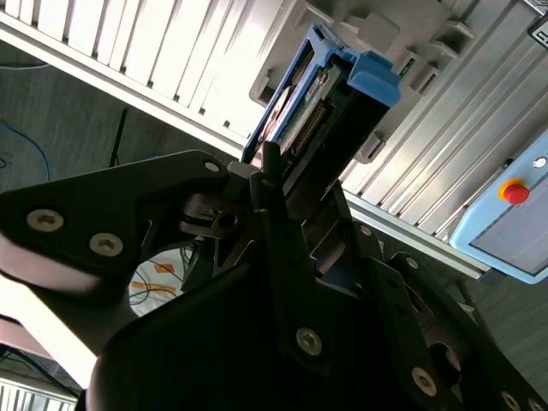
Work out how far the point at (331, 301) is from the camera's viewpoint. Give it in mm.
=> 88 mm
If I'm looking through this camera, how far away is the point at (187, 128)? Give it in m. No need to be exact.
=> 0.50 m
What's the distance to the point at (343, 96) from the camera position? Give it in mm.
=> 124 mm
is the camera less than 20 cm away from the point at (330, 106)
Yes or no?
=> yes
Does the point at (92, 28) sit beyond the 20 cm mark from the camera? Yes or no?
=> yes
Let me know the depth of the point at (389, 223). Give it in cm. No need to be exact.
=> 58 cm
